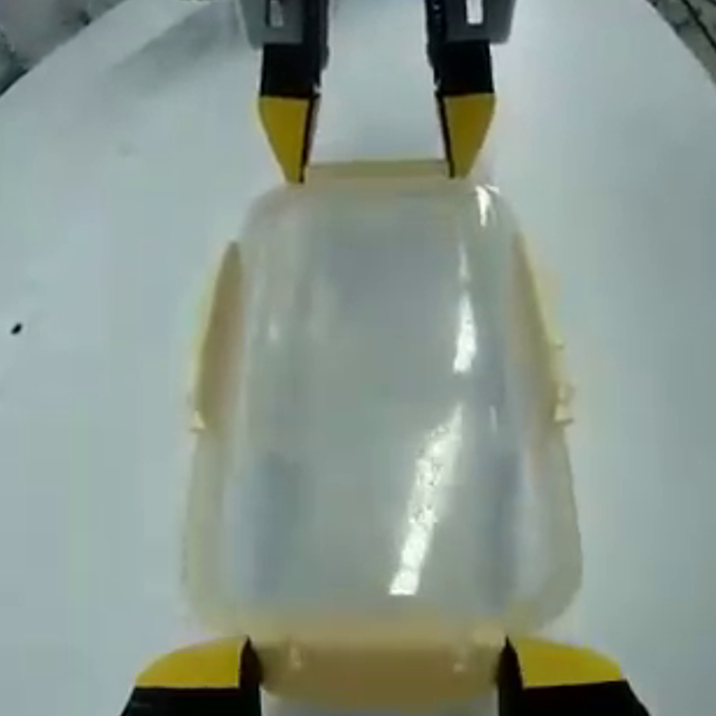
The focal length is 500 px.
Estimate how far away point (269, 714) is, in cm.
17.6
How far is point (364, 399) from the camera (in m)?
0.204
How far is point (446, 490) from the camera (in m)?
0.189
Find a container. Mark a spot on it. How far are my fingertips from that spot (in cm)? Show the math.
Where the fingertips would meet: pixel (363, 598), depth ≈ 12.4 cm
Container: pixel (383, 509), depth ≈ 18.8 cm
Forward = object depth - fingertip depth = 18.8 - 12.4 = 6.4 cm
Right of the fingertips ≈ 0.6 cm
Down from the fingertips ≈ -1.1 cm
Distance = sqrt(forward^2 + right^2 + down^2) = sqrt(6.4^2 + 0.6^2 + (-1.1)^2) = 6.5 cm
